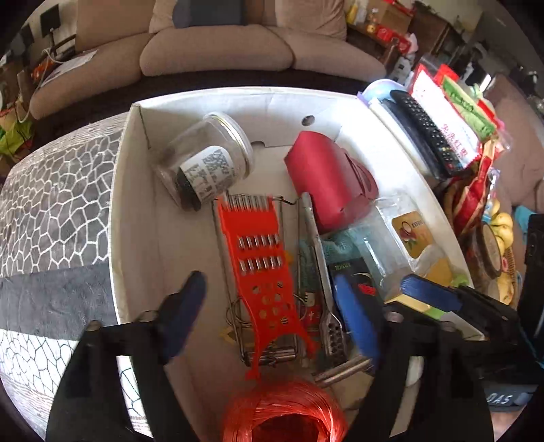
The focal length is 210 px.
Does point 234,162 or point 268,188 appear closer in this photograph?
point 234,162

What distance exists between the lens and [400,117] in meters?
0.253

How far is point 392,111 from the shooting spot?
0.856 feet

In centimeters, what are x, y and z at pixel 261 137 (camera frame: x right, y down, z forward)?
(-1.2, -11.4, 27.7)

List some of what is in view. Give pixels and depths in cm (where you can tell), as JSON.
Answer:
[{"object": "white box", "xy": [116, 221], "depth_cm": 10.7}, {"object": "dark red mug", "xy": [330, 177], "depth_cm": 20.6}, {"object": "glass jar", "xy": [204, 163]}, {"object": "patterned tabletop", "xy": [51, 204]}, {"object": "red plastic grater", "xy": [262, 265]}, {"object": "orange twine spool", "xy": [286, 411]}]

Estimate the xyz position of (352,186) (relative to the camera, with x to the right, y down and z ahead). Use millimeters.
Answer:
(86, -35, 207)

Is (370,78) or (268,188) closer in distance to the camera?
(268,188)

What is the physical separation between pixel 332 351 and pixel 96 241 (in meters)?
0.292

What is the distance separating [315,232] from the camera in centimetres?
20.4

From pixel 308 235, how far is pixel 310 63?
2.895 ft

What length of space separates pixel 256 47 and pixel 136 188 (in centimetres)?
80.5

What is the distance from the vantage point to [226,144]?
0.595 feet

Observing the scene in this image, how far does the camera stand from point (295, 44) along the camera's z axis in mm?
691

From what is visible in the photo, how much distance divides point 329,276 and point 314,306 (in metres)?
0.032

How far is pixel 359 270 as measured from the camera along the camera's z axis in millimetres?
199

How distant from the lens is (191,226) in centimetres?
21.8

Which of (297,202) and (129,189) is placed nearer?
(129,189)

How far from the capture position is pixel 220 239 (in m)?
0.219
